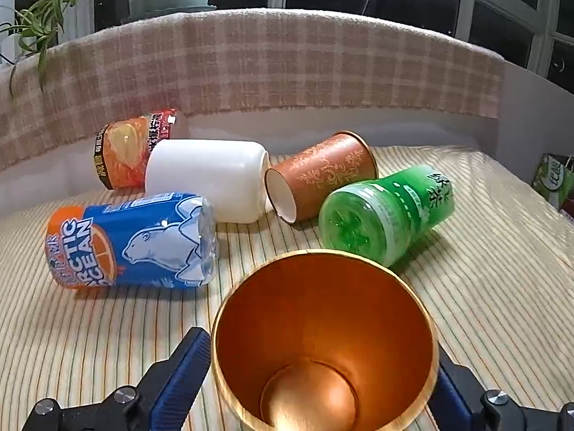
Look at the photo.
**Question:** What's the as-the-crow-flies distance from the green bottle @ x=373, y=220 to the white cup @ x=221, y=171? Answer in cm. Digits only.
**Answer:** 12.2

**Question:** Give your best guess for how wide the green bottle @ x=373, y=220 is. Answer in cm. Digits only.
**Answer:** 5.7

